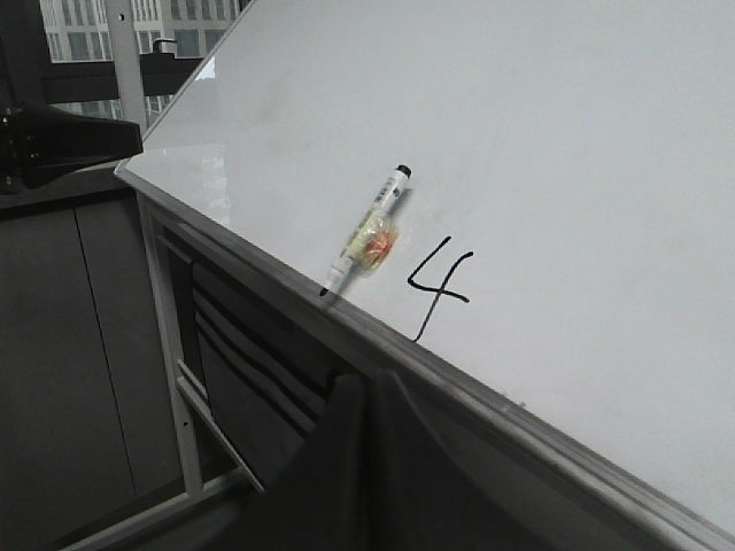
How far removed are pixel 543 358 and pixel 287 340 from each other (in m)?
0.371

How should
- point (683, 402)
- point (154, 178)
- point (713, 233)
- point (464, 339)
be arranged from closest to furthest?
1. point (683, 402)
2. point (713, 233)
3. point (464, 339)
4. point (154, 178)

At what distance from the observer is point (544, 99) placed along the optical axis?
0.451 meters

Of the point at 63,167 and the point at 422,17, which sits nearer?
the point at 63,167

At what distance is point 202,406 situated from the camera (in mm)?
1069

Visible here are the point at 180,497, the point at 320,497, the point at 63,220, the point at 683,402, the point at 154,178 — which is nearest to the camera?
the point at 320,497

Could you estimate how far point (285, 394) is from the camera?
2.278ft

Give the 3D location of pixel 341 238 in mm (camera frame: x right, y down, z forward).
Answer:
(-28, -23, 509)

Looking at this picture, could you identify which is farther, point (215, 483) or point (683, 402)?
point (215, 483)

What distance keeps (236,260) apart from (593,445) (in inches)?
16.89

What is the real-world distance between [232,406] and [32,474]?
53.1cm

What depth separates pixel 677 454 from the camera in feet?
0.901

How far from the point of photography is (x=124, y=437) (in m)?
1.213

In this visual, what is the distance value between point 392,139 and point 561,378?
0.298m

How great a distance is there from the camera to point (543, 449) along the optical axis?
0.307m

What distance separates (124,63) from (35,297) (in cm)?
45.7

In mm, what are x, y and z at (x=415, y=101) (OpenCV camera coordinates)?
(42, -159, 552)

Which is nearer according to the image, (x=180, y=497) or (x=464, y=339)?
(x=464, y=339)

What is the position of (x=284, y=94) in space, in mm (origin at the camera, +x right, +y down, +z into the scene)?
(-113, -216, 722)

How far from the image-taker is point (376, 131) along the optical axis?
0.565 metres

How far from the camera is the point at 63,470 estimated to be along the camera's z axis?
114.7cm

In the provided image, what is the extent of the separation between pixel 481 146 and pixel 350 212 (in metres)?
0.133

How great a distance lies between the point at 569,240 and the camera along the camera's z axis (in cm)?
37.2
